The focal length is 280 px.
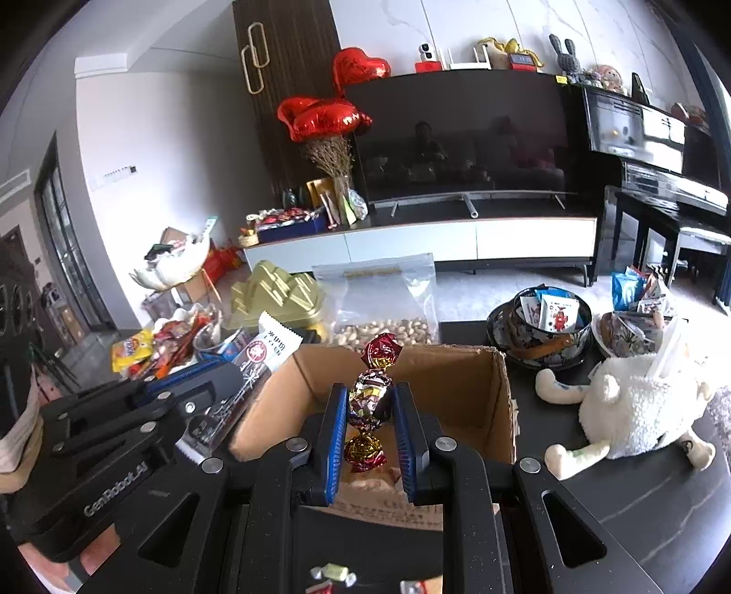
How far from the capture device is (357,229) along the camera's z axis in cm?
133.6

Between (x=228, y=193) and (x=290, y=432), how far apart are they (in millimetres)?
3151

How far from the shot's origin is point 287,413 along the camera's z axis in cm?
30.2

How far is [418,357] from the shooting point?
27.8 cm

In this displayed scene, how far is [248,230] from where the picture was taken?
4.863 feet

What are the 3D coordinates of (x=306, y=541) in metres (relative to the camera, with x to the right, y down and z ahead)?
(-0.074, 0.265, 0.244)

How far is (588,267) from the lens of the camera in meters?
1.16

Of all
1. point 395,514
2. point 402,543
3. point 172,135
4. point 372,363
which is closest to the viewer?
point 372,363

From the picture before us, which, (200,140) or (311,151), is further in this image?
(200,140)

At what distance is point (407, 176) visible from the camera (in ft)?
4.57

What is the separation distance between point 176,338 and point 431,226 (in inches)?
43.68

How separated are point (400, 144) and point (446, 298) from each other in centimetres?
84.7

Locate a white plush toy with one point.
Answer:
(639, 411)

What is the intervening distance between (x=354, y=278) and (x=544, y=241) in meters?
1.14

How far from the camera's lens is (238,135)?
104.60 inches

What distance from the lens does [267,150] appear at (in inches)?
59.06

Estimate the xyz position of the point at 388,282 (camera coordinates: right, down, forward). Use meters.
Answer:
(0.030, -0.051, 0.445)

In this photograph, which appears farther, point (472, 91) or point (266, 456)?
point (472, 91)
